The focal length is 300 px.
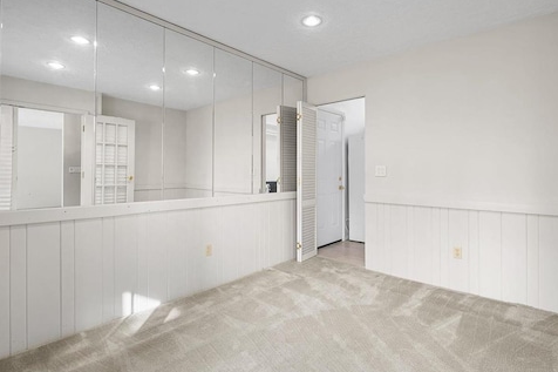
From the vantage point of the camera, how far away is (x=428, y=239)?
3052 millimetres

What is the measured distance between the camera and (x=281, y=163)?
3764 millimetres

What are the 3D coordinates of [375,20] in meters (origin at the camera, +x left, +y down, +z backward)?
(-0.83, -1.41, -2.51)

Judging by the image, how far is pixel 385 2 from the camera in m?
2.24

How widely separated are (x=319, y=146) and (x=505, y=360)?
329 centimetres

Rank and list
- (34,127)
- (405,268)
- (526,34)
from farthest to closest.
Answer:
(405,268), (526,34), (34,127)

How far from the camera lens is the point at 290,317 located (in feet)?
7.84

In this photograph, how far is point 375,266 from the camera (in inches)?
136

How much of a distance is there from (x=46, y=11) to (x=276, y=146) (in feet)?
7.77

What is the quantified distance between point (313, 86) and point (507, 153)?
2.36 metres

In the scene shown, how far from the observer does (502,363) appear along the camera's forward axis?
1764 mm

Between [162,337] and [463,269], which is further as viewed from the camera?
[463,269]

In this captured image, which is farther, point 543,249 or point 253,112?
point 253,112

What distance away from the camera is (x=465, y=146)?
110 inches

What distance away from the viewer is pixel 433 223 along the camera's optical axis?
119 inches

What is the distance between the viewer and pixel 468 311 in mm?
2433

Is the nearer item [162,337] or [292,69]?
[162,337]

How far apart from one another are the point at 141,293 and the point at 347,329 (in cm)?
168

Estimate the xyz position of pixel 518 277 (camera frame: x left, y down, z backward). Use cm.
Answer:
(-208, 79, -254)

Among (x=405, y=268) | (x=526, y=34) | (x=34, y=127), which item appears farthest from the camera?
(x=405, y=268)

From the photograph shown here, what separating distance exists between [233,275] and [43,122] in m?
2.11

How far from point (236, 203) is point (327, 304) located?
1.39m

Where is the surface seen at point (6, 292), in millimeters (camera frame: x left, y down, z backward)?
(1675, 656, -1948)
